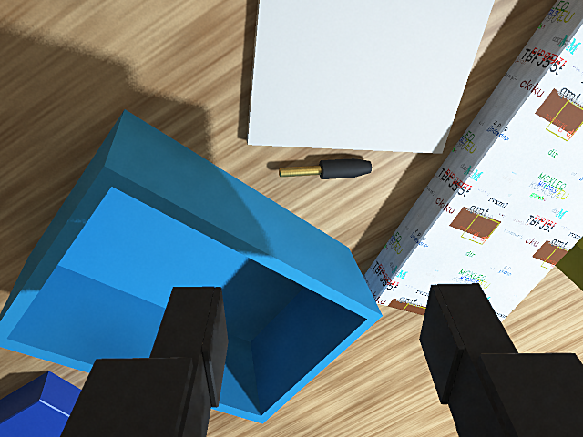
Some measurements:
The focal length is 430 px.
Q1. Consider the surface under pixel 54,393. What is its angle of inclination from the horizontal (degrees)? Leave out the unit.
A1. 90

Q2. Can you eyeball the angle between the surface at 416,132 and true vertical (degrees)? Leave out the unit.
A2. 90

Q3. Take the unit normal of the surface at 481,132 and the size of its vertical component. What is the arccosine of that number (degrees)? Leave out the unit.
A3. 90

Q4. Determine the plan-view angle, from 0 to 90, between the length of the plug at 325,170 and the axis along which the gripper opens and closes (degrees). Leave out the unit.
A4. 2

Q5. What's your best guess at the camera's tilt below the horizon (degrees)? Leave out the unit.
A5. 55

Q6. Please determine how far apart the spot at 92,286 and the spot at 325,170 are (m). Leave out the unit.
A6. 0.11

